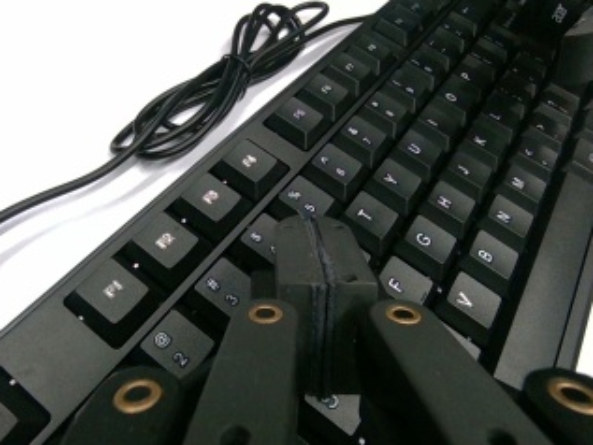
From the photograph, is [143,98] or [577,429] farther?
[143,98]

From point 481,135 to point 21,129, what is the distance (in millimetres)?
175

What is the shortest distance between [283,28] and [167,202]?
0.134m

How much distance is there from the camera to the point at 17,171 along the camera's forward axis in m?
0.135

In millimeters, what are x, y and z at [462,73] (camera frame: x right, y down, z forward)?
(72, -64, 179)

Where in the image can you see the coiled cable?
(223, 86)

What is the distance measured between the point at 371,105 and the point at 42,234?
12.4 cm

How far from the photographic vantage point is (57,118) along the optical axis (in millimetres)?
151

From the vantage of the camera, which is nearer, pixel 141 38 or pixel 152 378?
pixel 152 378

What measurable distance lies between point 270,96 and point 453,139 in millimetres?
79

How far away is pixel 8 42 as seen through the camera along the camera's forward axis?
0.550 feet

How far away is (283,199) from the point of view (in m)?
0.124

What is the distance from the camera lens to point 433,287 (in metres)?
0.121

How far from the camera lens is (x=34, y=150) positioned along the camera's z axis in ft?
0.464

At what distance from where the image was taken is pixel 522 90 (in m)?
0.182

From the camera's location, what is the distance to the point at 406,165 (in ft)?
0.471

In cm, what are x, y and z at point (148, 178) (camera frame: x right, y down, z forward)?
(-5.4, -1.6, 14.5)

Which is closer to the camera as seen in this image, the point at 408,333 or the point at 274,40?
the point at 408,333
